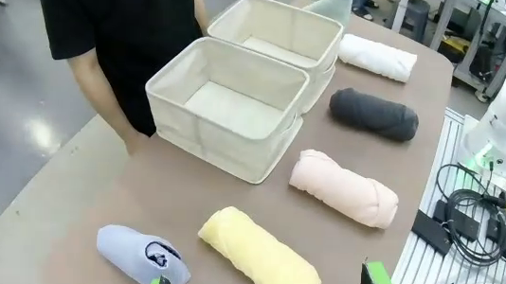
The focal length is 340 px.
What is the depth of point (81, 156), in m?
1.83
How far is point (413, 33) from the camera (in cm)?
212.7
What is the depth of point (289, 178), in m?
0.70
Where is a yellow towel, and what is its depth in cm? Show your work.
Position in the image: (281, 274)
Edges: (246, 275), (276, 240)
Size in pixels = sqrt((276 - 246)^2 + (275 - 240)^2) = 46 px
Real size ≈ 7.6 cm
Depth = focal length * real size / size in pixels = 340 * 7.6 / 46 = 56.2 cm
